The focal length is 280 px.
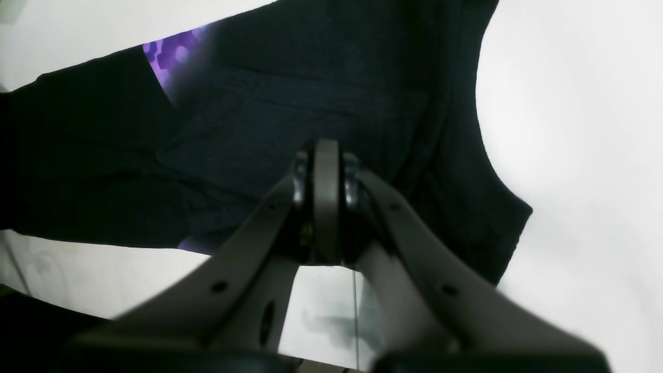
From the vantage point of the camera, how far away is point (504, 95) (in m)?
0.161

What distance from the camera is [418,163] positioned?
17.9cm

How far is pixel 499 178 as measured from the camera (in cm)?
16.3

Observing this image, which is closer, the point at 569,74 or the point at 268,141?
the point at 569,74

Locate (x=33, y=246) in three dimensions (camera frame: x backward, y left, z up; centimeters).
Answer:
(-34.6, 37.0, -7.4)

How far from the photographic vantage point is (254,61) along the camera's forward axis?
21.8 cm

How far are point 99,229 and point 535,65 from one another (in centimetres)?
39.8

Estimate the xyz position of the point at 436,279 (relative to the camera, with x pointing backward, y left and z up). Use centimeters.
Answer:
(-6.0, -2.2, -2.0)

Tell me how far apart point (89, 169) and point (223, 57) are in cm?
19.6

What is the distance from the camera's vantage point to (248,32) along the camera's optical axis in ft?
0.716

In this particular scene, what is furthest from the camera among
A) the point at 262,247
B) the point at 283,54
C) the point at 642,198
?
the point at 283,54

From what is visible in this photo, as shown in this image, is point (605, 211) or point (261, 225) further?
point (605, 211)

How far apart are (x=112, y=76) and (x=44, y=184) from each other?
164mm

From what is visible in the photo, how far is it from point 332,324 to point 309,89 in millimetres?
169

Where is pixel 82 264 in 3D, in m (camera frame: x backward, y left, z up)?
(-0.310, 0.275, -0.086)

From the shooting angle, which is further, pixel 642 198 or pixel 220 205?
pixel 220 205

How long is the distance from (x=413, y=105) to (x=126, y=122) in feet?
0.866

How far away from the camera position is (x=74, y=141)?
0.299 meters

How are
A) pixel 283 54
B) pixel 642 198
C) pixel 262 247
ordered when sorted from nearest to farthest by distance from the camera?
pixel 262 247 → pixel 642 198 → pixel 283 54

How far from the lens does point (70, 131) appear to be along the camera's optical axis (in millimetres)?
301

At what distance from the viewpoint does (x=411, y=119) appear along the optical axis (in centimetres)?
17.9

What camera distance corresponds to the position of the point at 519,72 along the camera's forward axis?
0.157 meters

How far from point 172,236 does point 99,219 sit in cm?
10.7
